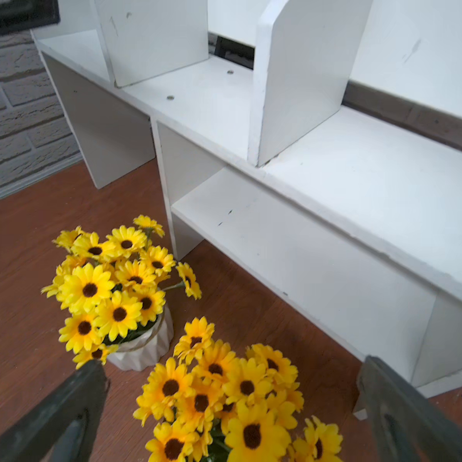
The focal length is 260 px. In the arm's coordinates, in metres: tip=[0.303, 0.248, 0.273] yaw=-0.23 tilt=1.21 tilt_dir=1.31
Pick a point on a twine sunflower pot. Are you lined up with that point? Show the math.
Twine sunflower pot: at (138, 353)
Where the gripper would land if lowered vertically: (219, 446)
Gap right in the picture: about -0.098 m
Gap up in the picture: about 0.073 m
Picture right, in the arm's axes = (cos(yaw), sin(yaw)) = (cos(-0.23), sin(-0.23)) = (0.974, -0.228)
Picture up, in the arm's axes = (-sin(yaw), cos(yaw)) = (0.228, 0.974)
Move = gap right * picture right + gap up * picture up = -0.098 * (0.974, -0.228) + 0.073 * (0.228, 0.974) = (-0.079, 0.093) m
Goal = tip + move = (0.303, 0.248) + (-0.079, 0.093) = (0.224, 0.341) m
Distance to move = sqrt((-0.079)^2 + 0.093^2) = 0.122 m
Lined up (within 0.02 m)? 0.122 >= 0.02, so no
